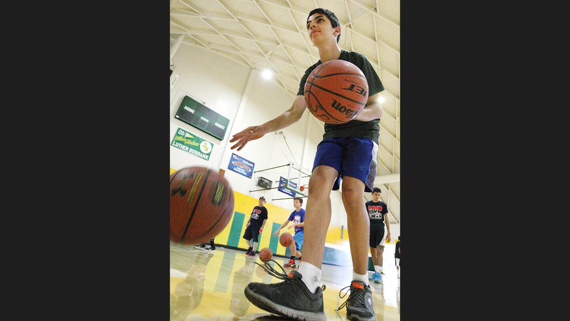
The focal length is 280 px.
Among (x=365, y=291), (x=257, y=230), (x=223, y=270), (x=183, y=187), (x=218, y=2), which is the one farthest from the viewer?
(x=218, y=2)

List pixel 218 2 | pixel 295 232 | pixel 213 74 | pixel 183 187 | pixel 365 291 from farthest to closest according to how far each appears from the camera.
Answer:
1. pixel 213 74
2. pixel 218 2
3. pixel 295 232
4. pixel 183 187
5. pixel 365 291

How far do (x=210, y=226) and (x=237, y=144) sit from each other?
54 cm

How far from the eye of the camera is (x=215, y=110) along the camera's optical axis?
9336mm

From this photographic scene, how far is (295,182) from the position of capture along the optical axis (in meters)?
11.4

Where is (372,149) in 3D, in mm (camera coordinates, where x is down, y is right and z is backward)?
(-56, 438, -1407)

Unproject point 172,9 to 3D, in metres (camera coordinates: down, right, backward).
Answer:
(-4.24, -3.17, -7.94)

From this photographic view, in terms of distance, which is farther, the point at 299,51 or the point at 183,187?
the point at 299,51

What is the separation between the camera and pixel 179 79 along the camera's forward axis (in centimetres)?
877

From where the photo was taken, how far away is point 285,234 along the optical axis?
15.6ft

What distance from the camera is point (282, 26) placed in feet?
28.0

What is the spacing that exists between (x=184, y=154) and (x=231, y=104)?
256cm

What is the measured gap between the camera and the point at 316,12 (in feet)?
4.88

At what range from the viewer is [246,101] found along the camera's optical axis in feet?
33.8

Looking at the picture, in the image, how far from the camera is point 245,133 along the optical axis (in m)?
1.39

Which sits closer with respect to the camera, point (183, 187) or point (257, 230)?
point (183, 187)

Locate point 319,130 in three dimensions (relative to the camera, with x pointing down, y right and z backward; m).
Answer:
(-1.39, 1.60, -13.14)

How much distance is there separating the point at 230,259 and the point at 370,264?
7.40 m

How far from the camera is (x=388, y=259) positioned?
14289 mm

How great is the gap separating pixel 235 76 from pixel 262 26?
6.69 ft

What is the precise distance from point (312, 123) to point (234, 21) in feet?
18.3

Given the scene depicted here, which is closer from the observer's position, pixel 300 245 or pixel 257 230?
pixel 300 245

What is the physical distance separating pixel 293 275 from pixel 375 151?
0.75 metres
